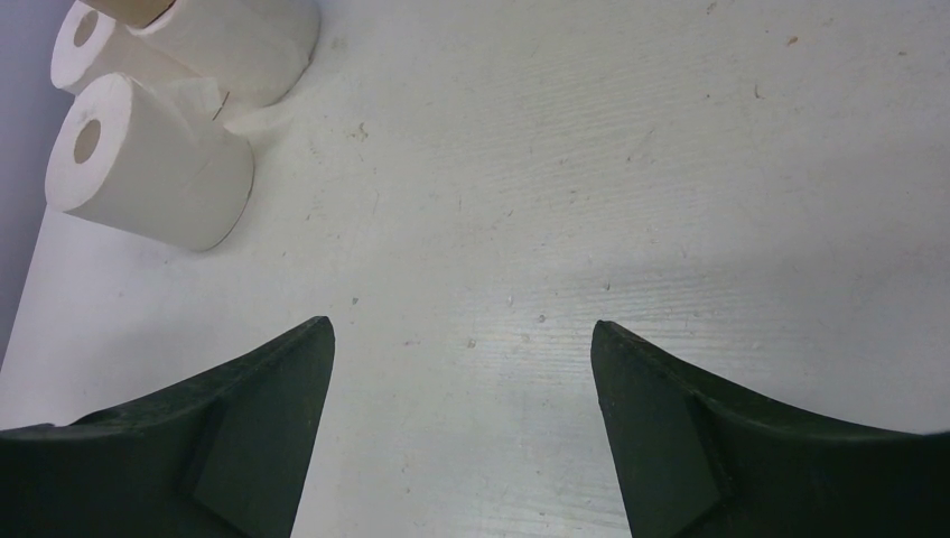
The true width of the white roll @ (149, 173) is 4.0 inches.
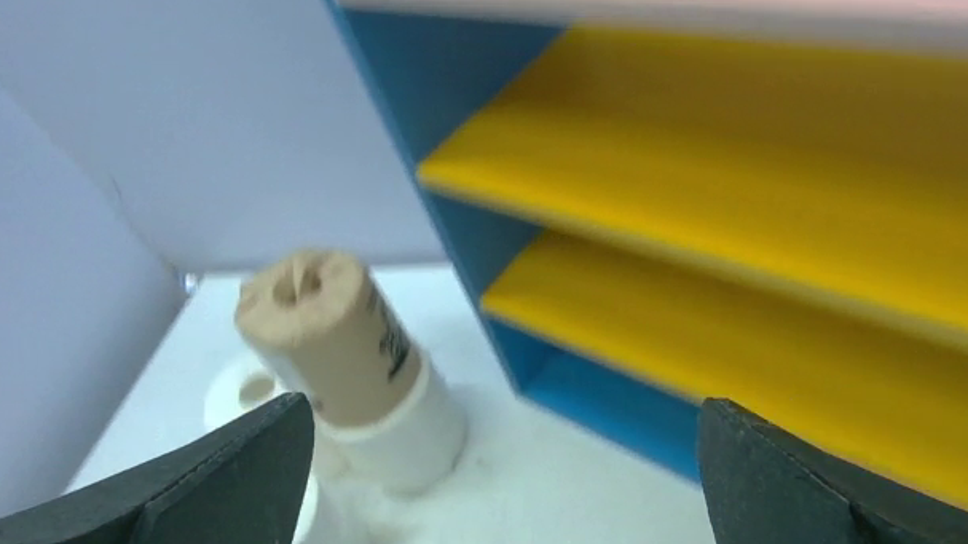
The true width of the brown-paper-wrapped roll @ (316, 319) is 3.9 inches.
